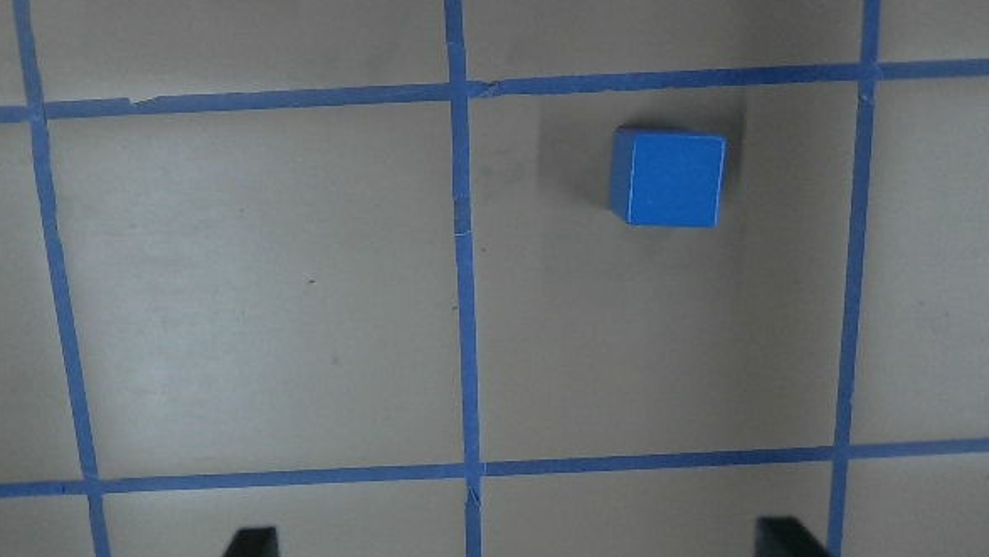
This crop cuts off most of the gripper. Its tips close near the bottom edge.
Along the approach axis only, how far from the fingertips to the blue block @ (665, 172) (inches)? 10.3 in
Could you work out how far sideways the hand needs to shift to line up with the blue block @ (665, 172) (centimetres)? Right by 9.9 cm
